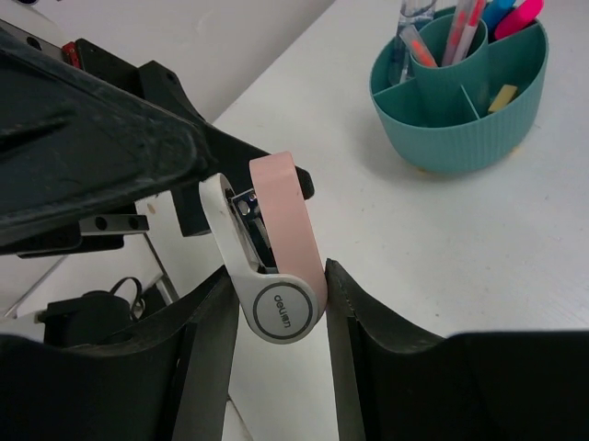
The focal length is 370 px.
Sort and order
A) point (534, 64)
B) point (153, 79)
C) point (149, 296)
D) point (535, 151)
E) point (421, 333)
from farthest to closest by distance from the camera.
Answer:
point (149, 296), point (535, 151), point (534, 64), point (153, 79), point (421, 333)

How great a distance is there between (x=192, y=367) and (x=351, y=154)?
15.69 inches

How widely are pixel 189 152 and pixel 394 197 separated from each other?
0.342 m

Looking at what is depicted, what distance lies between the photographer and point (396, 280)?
0.358 m

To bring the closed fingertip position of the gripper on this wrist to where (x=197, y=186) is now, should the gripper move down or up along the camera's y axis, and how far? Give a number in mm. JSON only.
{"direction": "up", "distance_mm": 38}

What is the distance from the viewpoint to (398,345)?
65 millimetres

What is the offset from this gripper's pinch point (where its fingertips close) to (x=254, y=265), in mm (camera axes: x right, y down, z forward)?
(-9, -4, -24)

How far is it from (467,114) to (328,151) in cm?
18.5

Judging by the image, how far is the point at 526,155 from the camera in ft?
1.153

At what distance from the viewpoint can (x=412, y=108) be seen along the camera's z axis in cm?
35.8

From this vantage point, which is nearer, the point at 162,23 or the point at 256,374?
the point at 256,374

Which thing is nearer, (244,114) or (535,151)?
(535,151)

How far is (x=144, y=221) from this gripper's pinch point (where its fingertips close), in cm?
8.3

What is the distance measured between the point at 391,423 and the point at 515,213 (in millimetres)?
340

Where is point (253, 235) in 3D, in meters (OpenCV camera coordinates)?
(-0.015, 0.004, 0.130)

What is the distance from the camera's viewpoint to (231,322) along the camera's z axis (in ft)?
0.384

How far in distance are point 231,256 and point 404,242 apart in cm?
28.1

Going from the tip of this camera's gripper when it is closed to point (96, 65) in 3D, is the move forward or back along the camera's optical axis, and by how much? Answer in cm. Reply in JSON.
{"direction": "forward", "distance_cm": 2.3}

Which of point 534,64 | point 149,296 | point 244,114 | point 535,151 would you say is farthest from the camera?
point 244,114

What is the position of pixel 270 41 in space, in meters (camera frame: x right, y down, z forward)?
(-0.045, -0.314, 0.625)

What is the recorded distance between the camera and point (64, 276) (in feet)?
2.000

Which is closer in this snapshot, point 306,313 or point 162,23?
point 306,313

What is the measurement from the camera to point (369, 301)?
98 millimetres

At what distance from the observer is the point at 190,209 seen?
193 mm

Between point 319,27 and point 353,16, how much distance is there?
57 mm

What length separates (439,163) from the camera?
344mm

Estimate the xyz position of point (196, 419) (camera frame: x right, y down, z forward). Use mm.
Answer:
(-22, 43, 78)
